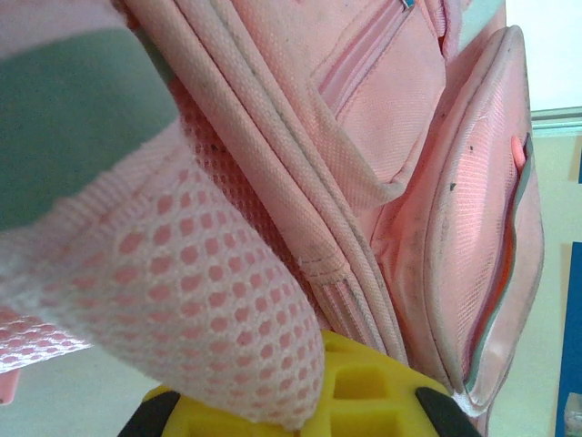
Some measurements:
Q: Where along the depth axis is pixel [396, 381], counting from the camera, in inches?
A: The depth is 2.6 in.
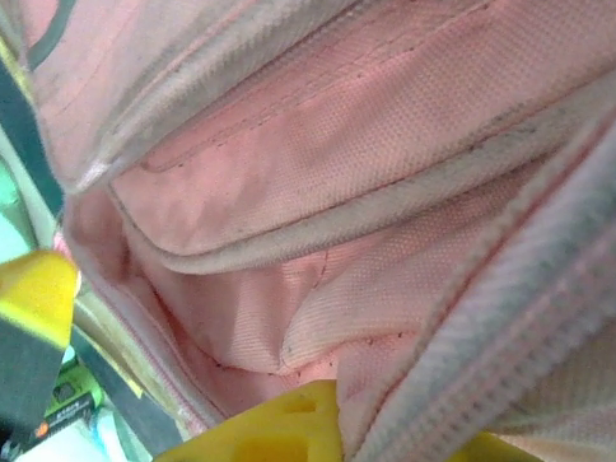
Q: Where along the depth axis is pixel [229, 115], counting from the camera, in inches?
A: The depth is 5.0 in.
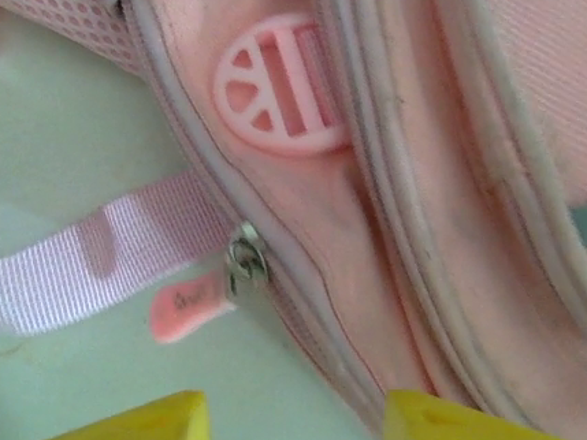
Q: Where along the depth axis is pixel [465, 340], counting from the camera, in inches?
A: The depth is 4.4 in.
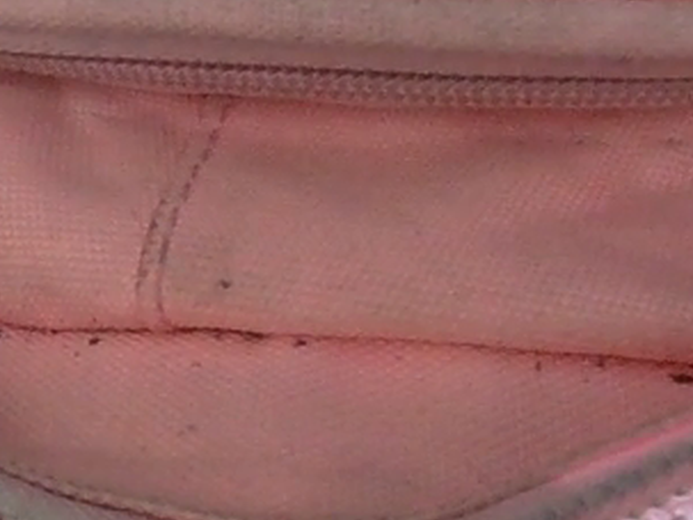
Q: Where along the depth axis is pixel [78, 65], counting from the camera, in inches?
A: The depth is 4.1 in.
